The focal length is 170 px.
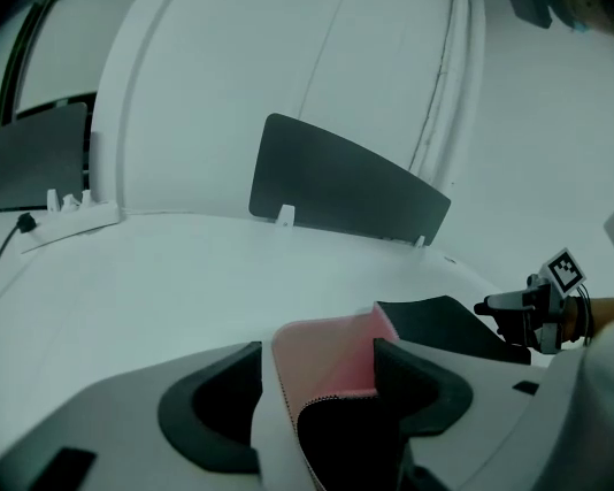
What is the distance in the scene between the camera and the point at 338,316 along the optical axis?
0.654ft

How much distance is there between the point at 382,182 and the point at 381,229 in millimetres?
172

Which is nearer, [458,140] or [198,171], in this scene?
[198,171]

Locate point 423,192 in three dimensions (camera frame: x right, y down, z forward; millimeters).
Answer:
(447, -212, 577)

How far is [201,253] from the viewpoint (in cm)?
25.4

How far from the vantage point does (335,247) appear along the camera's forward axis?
0.419 meters

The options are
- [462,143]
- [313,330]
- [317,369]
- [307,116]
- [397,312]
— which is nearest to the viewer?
[317,369]

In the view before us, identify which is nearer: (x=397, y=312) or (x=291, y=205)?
(x=397, y=312)

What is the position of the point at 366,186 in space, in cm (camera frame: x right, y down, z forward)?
(17.5, -17.7, 48.8)

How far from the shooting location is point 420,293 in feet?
1.000

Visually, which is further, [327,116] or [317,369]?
[327,116]

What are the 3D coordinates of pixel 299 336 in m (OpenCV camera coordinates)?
(-0.008, 0.091, 0.160)

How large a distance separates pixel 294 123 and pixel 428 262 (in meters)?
0.602

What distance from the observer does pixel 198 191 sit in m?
0.448

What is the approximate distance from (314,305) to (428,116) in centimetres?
89.7

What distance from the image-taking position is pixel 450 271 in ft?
1.695

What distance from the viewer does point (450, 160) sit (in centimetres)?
65.5

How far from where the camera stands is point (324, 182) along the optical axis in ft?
1.450

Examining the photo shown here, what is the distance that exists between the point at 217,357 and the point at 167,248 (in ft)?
0.855

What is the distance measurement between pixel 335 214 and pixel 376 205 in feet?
0.503

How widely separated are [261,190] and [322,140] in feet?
0.623

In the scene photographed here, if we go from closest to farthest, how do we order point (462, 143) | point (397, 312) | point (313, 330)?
point (313, 330)
point (397, 312)
point (462, 143)

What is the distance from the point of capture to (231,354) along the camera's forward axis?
0.064 metres
